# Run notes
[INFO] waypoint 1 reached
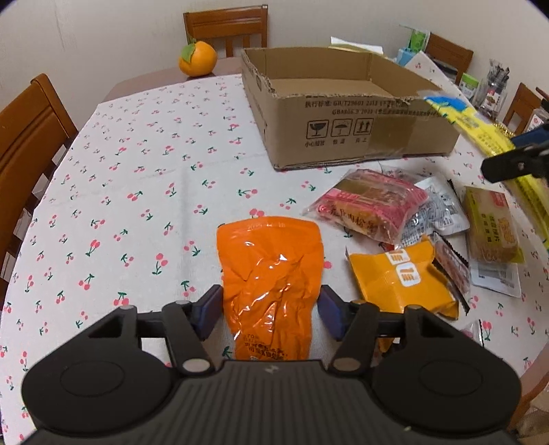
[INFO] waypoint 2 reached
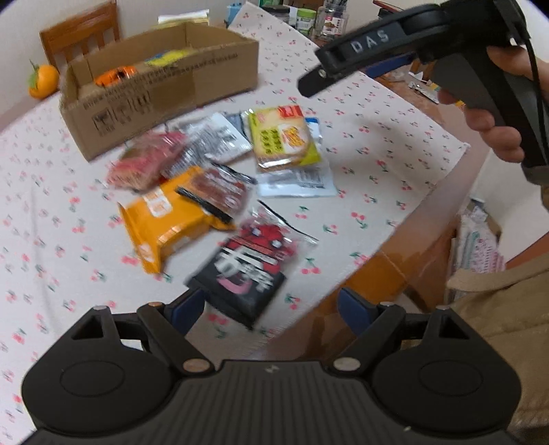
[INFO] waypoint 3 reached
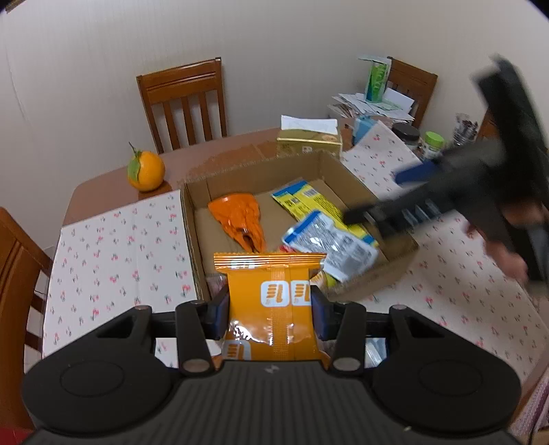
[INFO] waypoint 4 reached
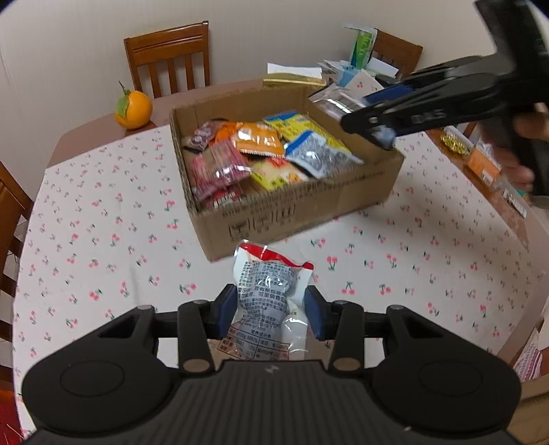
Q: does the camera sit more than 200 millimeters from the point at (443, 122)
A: no
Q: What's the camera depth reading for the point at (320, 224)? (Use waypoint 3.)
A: 346 millimeters
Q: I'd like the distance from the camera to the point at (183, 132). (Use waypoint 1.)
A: 293 millimeters
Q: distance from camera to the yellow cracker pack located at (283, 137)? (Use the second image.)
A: 231 millimeters
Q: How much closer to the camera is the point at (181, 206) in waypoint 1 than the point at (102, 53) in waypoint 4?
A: 537 millimeters
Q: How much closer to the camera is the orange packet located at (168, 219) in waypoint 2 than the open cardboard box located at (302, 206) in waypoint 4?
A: 78 millimeters
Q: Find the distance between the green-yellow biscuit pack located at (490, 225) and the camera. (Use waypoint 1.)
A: 169 millimeters
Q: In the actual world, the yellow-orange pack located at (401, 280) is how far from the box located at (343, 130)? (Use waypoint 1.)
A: 145 millimeters
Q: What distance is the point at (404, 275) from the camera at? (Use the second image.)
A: 199 millimeters
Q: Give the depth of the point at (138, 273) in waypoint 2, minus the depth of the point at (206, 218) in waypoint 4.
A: -30 millimeters
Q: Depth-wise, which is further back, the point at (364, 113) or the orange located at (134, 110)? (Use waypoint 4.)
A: the orange located at (134, 110)
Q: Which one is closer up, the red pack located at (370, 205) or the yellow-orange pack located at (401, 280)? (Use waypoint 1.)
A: the yellow-orange pack
